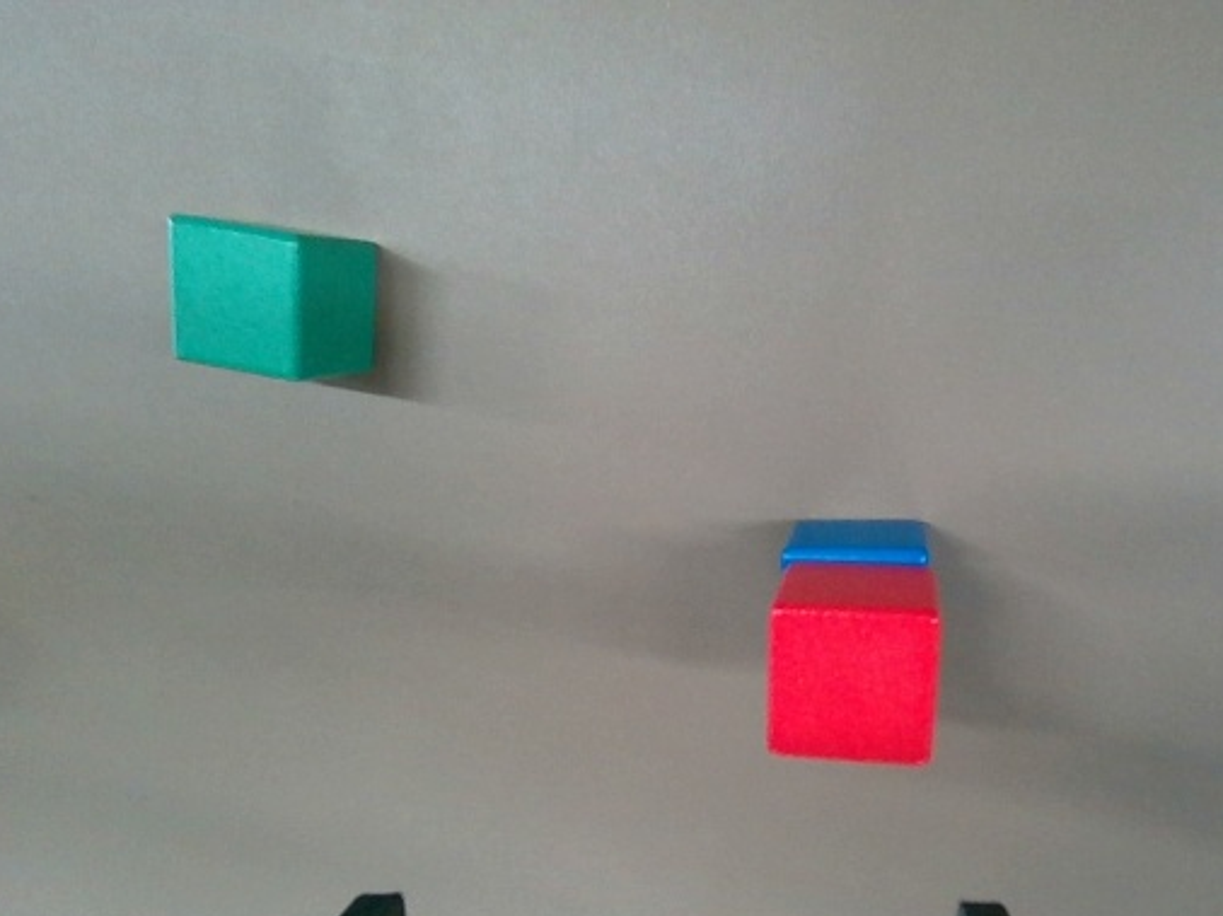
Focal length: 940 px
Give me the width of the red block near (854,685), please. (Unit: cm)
4.9 cm.
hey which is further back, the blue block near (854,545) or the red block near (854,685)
The blue block.
